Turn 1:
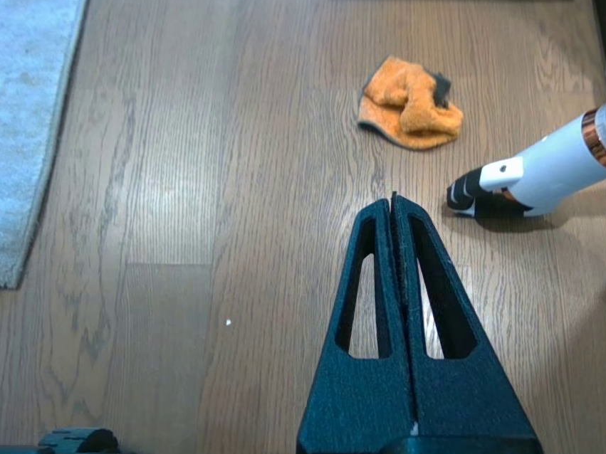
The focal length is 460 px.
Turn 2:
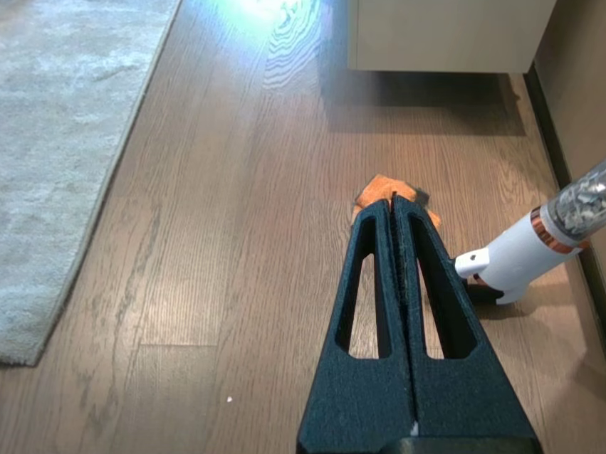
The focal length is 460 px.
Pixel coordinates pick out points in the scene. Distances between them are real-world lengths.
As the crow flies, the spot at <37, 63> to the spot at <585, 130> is 125.4 centimetres.
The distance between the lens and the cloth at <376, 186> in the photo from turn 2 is 90.0 centimetres.
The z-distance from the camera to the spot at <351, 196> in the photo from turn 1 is 71.2 centimetres.
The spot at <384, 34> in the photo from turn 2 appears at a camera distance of 88.5 centimetres.
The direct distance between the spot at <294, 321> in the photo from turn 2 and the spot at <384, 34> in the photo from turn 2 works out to 57.7 centimetres.
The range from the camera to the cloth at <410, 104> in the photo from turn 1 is 69.2 centimetres.
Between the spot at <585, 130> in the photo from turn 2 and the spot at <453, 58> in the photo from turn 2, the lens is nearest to the spot at <585, 130> in the photo from turn 2.
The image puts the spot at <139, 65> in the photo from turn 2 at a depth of 117.4 centimetres.
